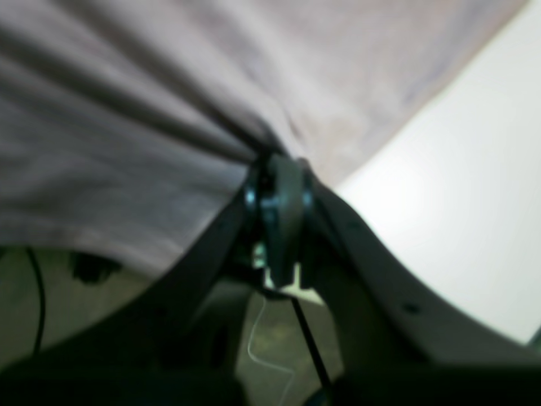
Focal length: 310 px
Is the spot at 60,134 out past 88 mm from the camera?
yes
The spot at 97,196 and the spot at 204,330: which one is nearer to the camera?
the spot at 204,330
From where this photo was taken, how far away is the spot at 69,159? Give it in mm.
136 mm
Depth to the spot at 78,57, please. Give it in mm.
118 mm
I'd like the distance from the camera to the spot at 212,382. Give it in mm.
38 mm
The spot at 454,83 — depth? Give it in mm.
151 mm
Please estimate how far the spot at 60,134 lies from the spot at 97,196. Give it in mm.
29 mm
